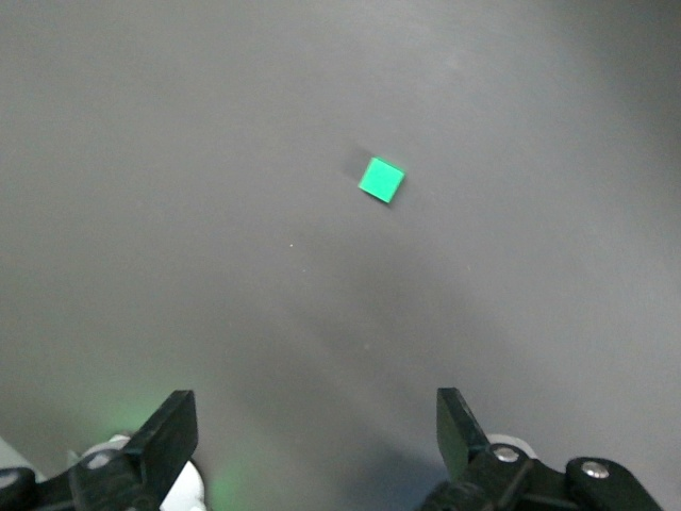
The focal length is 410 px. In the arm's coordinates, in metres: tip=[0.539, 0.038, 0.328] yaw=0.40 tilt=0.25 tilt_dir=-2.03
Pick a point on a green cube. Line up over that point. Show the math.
Green cube: pixel (381, 180)
Spot straight below the gripper: (388, 242)
Gap right in the image ≈ -0.006 m
Gap up in the image ≈ 0.074 m
Image right, in the arm's axes = (cos(yaw), sin(yaw)) = (cos(0.40), sin(0.40)) = (0.921, 0.389)
Image up, in the arm's axes = (-sin(yaw), cos(yaw)) = (-0.389, 0.921)
Move = gap right * image right + gap up * image up = -0.006 * (0.921, 0.389) + 0.074 * (-0.389, 0.921) = (-0.034, 0.066) m
Target = tip + move = (0.539, 0.038) + (-0.034, 0.066) = (0.505, 0.104) m
Length of the move = sqrt((-0.034)^2 + 0.066^2) = 0.074 m
Lined up already (within 0.02 m)? 0.074 >= 0.02, so no
